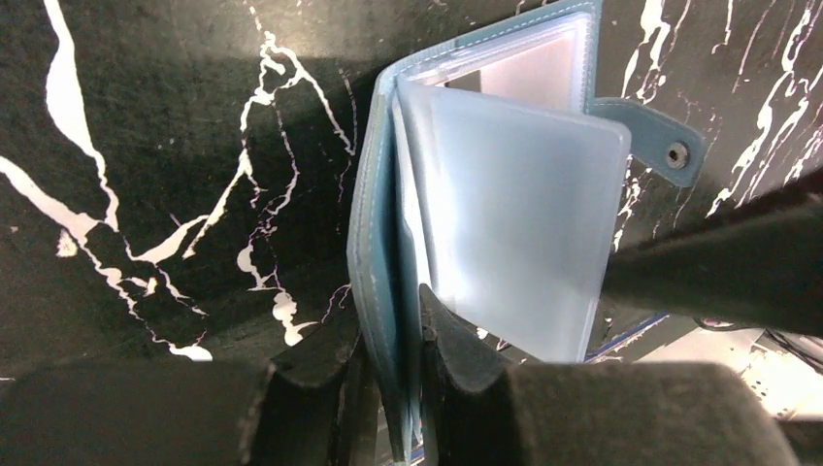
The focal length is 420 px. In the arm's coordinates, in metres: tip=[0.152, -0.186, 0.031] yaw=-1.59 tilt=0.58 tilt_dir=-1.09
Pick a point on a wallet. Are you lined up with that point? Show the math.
Wallet: pixel (498, 149)
Going straight down, the gripper lands at: (376, 262)
Error right in the image ≈ 0.016 m
Error up in the image ≈ 0.058 m
Image right, in the arm's axes = (cos(yaw), sin(yaw)) = (cos(-1.59), sin(-1.59)) = (-0.019, -1.000)
Image up, in the arm's axes = (-sin(yaw), cos(yaw)) = (1.000, -0.019)
Move = error right * image right + error up * image up = 0.016 * (-0.019, -1.000) + 0.058 * (1.000, -0.019) = (0.058, -0.017) m
Target = tip + move = (0.152, -0.186) + (0.058, -0.017) = (0.210, -0.203) m
Length of the move = sqrt(0.058^2 + (-0.017)^2) = 0.060 m
Lined up (within 0.02 m)? 0.060 >= 0.02, so no
